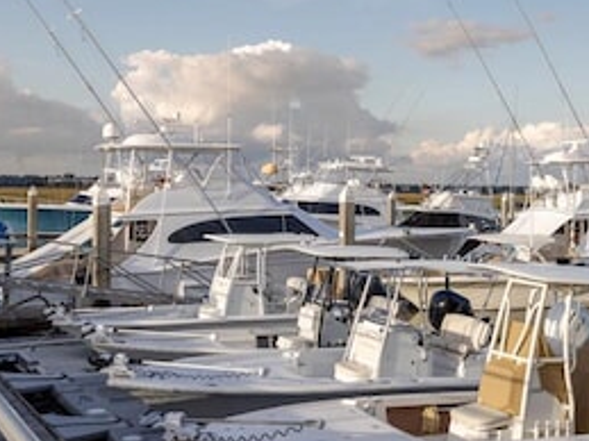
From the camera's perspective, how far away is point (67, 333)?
19.4 meters

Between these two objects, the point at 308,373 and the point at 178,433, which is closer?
the point at 178,433

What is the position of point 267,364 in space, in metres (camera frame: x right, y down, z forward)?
(-0.36, 2.09, 13.18)

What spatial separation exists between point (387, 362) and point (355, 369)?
0.57 m

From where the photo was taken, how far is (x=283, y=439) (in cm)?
861

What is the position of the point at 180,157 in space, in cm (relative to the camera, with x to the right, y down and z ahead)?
(-300, -169, 2566)

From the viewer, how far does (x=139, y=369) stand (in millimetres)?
13002

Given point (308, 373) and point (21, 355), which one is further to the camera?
point (21, 355)

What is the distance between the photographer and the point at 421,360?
1194cm

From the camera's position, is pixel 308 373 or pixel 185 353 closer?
pixel 308 373

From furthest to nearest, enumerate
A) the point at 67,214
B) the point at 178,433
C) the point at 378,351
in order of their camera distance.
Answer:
the point at 67,214 → the point at 378,351 → the point at 178,433

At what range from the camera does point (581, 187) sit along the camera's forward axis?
116ft

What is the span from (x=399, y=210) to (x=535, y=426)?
30.6 m

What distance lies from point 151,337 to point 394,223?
20.8 metres

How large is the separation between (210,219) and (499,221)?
62.7 ft

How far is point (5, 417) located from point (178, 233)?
72.2ft

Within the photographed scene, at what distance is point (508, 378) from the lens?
928cm

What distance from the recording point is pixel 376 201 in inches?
1470

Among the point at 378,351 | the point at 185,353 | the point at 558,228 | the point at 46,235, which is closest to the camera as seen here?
the point at 378,351

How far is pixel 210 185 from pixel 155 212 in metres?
1.69

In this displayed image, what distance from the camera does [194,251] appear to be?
24.2 metres

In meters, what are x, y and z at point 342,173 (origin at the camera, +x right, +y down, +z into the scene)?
(2.26, -2.13, 41.91)

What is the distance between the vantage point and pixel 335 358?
13.2 meters
